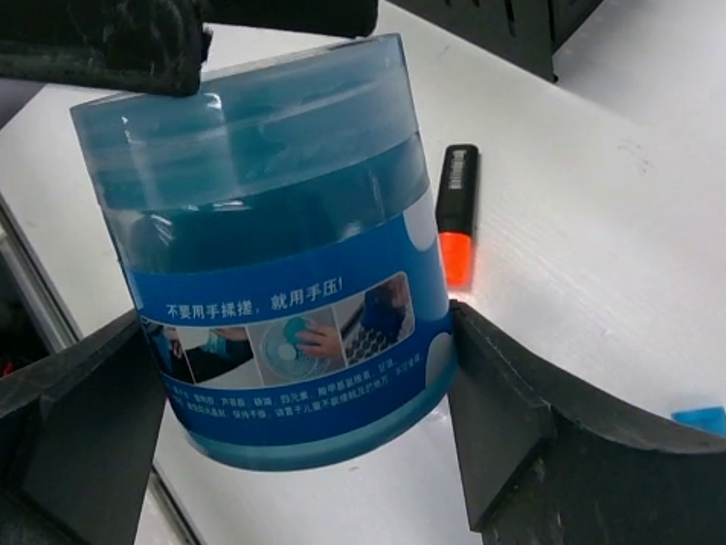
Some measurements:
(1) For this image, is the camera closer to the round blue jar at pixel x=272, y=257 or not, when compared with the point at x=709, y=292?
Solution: yes
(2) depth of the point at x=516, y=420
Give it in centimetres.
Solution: It's roughly 9.1 centimetres from the lens.
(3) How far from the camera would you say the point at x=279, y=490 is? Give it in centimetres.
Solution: Around 39.7 centimetres.
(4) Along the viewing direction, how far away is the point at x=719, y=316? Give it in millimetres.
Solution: Roughly 350 millimetres.
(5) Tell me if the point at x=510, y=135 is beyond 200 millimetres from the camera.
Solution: yes
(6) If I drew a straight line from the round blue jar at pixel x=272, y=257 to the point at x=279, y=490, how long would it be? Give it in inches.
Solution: 13.1 inches
